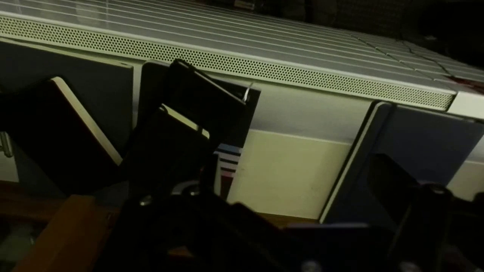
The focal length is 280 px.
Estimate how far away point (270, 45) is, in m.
0.58
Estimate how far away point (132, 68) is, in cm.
30.5
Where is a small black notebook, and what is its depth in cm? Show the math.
Location: (47, 122)
Opposite edges: (21, 90), (95, 189)
Apparent size = sqrt((95 - 21)^2 + (189 - 90)^2) = 124 px
True size ≈ 14.2 cm
Distance from the camera = focal length * true size / apparent size = 280 * 14.2 / 124 = 32.1 cm
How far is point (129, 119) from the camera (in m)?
0.33
